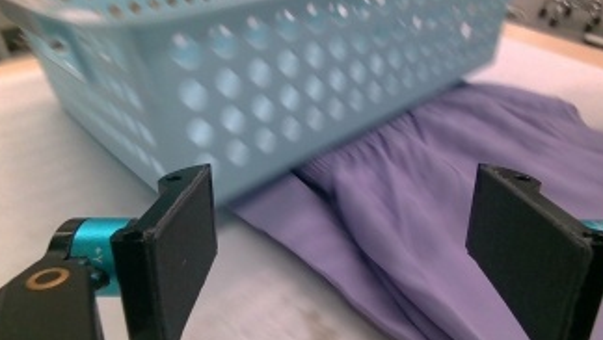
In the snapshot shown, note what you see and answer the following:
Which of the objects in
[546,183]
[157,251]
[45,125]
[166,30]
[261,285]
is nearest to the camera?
[157,251]

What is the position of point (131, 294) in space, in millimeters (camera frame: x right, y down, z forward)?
(-30, 22, 72)

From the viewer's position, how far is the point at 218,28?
0.500ft

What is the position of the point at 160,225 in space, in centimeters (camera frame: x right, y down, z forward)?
(-2.5, 1.0, 7.3)

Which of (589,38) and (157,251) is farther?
(589,38)

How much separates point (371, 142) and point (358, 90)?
0.106ft

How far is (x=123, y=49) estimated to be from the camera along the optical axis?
5.47 inches

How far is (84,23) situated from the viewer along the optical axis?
0.471ft

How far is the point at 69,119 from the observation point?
0.282m

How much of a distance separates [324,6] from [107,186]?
5.98 inches

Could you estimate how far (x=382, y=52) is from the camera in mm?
228

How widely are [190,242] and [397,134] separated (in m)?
0.185

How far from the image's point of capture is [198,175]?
9.2 cm

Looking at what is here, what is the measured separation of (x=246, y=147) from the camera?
189 millimetres

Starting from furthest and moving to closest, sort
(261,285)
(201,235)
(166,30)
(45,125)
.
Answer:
1. (45,125)
2. (261,285)
3. (166,30)
4. (201,235)

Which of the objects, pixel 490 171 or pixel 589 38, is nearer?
pixel 490 171

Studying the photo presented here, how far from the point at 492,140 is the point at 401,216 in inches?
3.72

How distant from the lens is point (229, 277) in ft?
0.597

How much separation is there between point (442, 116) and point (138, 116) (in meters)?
0.186

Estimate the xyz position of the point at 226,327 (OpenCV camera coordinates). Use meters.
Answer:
(-0.031, 0.064, 0.162)

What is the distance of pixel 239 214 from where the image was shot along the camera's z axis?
0.672 ft

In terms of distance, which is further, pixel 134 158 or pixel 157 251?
pixel 134 158

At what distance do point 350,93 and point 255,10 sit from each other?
80 mm
